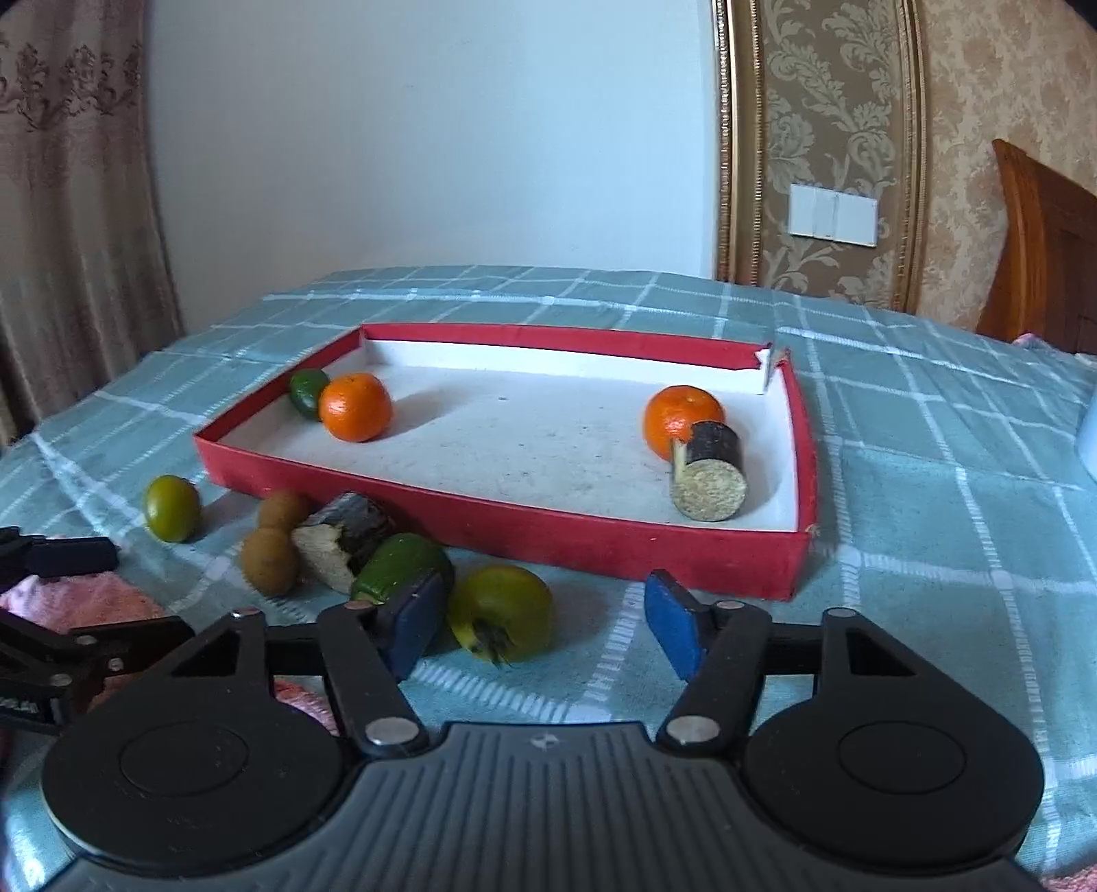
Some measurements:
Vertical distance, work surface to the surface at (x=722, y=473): 2.8cm
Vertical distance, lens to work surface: 15.0cm
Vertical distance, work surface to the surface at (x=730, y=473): 2.8cm
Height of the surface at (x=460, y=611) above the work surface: 2.3cm
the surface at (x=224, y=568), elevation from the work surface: 0.0cm
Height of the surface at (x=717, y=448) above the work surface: 3.4cm
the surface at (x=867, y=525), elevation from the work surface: 0.0cm
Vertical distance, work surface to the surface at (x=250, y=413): 2.3cm
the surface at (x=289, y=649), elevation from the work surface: 7.9cm
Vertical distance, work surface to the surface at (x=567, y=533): 2.4cm
